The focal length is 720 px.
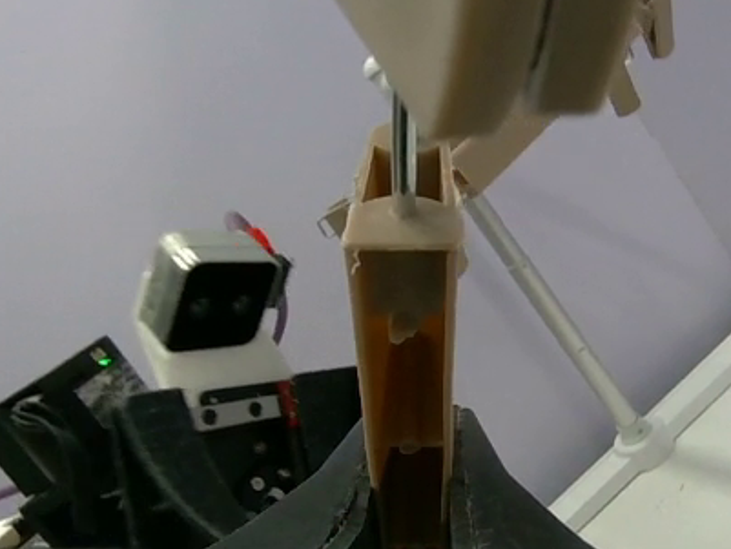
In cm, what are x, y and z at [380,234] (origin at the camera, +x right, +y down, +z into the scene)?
(0.2, -0.5, 8.8)

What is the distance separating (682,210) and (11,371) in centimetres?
75.3

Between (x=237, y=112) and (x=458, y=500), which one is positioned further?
(x=237, y=112)

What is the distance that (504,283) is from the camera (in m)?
0.809

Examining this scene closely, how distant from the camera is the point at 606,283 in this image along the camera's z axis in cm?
83.3

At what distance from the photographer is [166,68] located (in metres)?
0.744

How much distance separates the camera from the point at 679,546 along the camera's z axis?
0.571m

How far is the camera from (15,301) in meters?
0.715

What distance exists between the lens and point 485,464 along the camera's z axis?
0.349 ft

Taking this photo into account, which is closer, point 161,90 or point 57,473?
point 57,473

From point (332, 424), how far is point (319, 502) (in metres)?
0.210

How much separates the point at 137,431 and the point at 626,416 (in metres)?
0.589

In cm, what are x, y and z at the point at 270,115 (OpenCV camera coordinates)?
(-9.4, -15.9, 76.2)

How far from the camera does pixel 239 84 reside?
75.6 cm

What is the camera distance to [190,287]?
0.905 feet

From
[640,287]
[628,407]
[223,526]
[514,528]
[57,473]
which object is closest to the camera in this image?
[514,528]

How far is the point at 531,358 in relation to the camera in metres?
0.813

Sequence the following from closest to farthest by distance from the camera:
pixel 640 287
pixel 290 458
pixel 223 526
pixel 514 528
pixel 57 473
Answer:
pixel 514 528
pixel 223 526
pixel 290 458
pixel 57 473
pixel 640 287

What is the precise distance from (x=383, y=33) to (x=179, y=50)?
73.0 cm

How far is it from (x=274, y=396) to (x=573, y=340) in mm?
466

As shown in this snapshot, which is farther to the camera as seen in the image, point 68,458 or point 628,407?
point 628,407

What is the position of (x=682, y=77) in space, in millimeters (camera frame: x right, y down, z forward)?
(339, -211, 753)

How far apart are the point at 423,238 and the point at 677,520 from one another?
62.2cm
